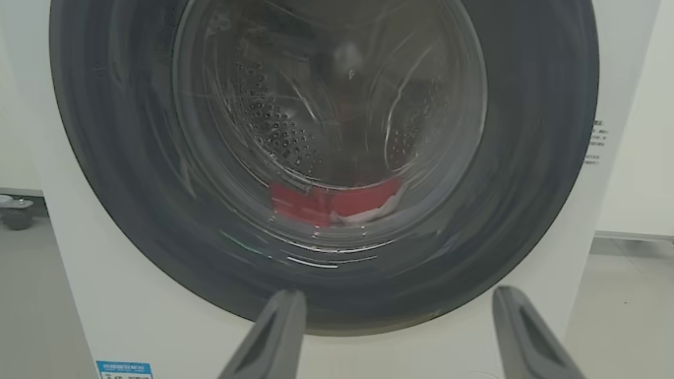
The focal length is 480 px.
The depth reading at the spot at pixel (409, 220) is 48 centimetres.
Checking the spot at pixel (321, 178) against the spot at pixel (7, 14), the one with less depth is the spot at pixel (7, 14).
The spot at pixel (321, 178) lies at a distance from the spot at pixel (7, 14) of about 29 centimetres.
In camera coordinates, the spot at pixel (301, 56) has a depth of 47 centimetres.
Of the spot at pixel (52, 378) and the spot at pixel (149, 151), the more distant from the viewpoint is the spot at pixel (52, 378).
